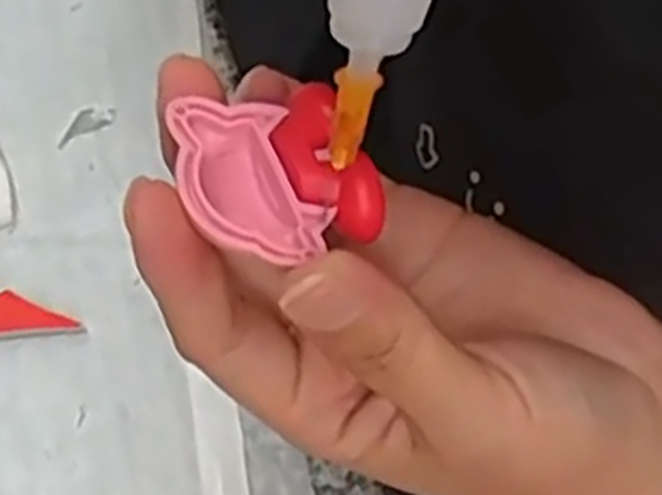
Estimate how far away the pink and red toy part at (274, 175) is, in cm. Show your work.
Edge pixels: (174, 177), (381, 179)
Actual span ~ 3.7 cm
Apparent span = sqrt((381 - 174)**2 + (179 - 177)**2) = 207 px
Focal length ~ 1060 px
Depth = focal length * actual span / apparent span = 1060 * 3.7 / 207 = 18.9 cm
